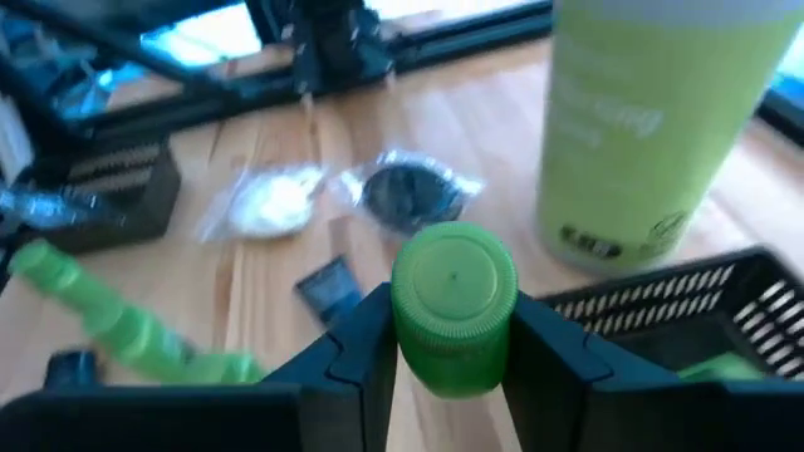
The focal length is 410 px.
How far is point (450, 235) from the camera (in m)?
0.08
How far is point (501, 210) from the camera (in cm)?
34.9
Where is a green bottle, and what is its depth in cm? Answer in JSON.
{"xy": [454, 278], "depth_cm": 7.8}
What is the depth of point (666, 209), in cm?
23.2
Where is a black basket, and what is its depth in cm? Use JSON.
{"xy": [707, 308], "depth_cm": 25.5}
